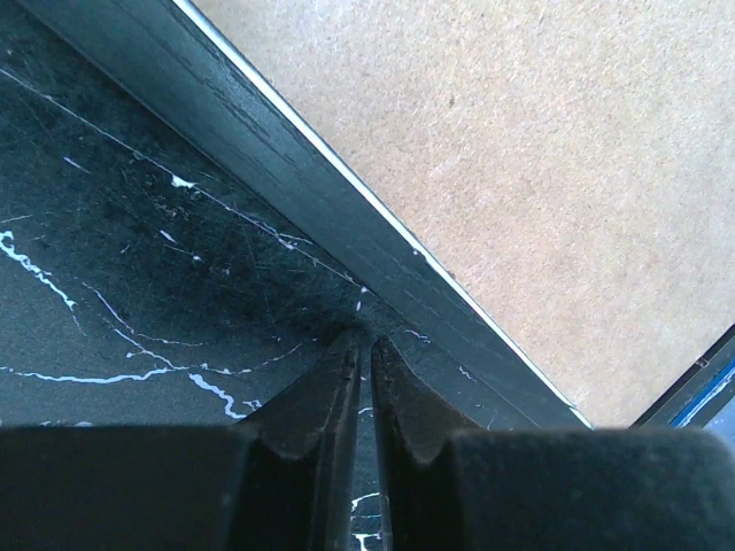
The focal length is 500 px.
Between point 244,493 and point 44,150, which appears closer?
point 244,493

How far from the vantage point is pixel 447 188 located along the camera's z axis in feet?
0.422

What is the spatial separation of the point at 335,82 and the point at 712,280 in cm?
21.2

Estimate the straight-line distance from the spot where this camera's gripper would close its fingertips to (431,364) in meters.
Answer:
0.033

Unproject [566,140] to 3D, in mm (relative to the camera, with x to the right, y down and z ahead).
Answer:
(56, -38, 137)

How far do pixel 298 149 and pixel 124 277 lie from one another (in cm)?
4.6

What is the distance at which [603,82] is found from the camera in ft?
0.434

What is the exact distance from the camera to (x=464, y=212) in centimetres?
13.5

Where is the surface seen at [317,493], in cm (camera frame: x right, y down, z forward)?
(-0.6, 2.7, 6.1)

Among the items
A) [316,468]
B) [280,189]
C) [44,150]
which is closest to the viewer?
[316,468]

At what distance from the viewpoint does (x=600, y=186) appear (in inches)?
6.07

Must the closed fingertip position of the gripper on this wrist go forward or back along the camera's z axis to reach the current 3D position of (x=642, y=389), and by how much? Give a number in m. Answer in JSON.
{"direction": "forward", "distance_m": 0.106}

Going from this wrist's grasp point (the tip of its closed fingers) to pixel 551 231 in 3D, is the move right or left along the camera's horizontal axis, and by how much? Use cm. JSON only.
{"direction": "right", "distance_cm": 5.9}

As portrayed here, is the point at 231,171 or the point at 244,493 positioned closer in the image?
the point at 244,493

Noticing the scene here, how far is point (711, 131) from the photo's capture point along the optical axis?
0.165 meters

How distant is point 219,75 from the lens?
3.64 inches

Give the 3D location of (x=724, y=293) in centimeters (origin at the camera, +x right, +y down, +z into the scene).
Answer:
(17.6, 0.9, 24.1)

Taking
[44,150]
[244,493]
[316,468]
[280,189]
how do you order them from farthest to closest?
1. [280,189]
2. [44,150]
3. [316,468]
4. [244,493]

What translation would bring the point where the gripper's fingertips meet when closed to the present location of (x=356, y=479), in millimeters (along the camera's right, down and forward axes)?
(-3, 59, 41)

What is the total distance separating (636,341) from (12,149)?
236mm

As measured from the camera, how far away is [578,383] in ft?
0.718

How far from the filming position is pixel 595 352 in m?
0.210

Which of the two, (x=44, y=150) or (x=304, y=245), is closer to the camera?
(x=44, y=150)

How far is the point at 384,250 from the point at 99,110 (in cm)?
7.2

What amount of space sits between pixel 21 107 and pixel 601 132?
13.9 cm

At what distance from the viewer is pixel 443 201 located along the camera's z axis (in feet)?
0.427

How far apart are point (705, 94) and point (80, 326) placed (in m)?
0.187
